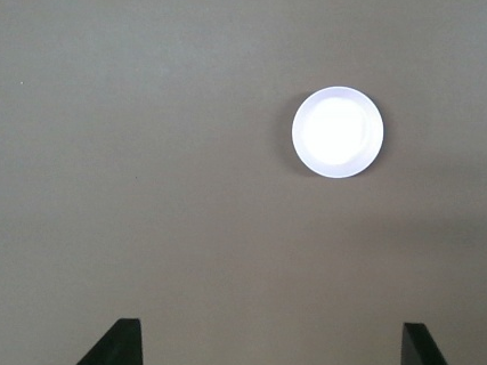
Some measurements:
how wide would u say the white bowl at (338, 122) is
Reply in plain English.

The breadth of the white bowl at (338, 122) is about 12cm.

Need depth of the white bowl at (338, 122) from the camera. Reply in plain English.

The distance from the camera to the white bowl at (338, 122) is 62cm.

